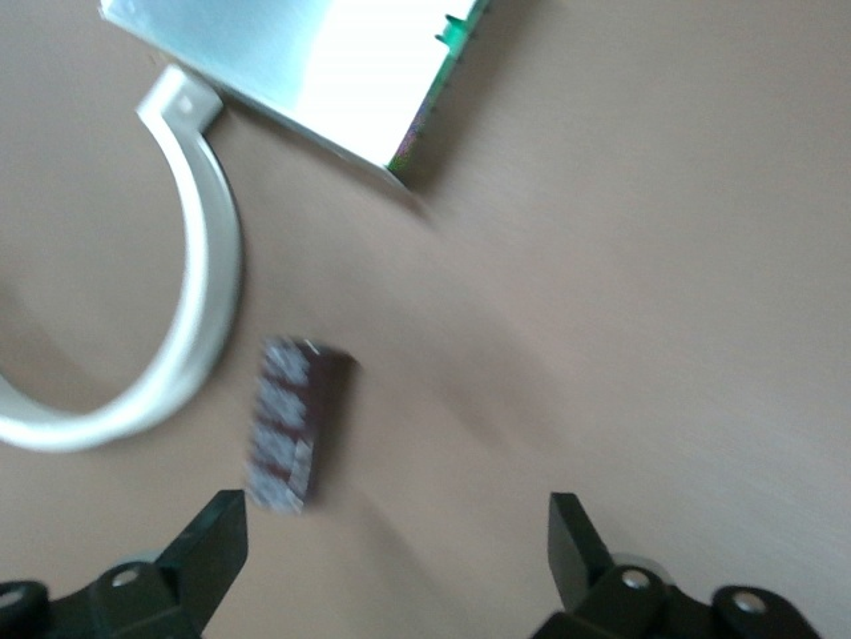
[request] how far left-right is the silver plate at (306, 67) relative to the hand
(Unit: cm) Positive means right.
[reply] -3.2
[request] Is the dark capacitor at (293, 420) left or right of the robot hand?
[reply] left
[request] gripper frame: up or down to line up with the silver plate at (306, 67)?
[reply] up
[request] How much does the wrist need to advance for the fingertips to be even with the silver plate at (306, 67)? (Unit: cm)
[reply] 2.5
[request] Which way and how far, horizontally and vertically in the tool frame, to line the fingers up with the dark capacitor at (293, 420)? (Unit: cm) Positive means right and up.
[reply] -4.0, 2.5
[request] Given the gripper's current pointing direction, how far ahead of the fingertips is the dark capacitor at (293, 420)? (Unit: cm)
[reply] 2.9
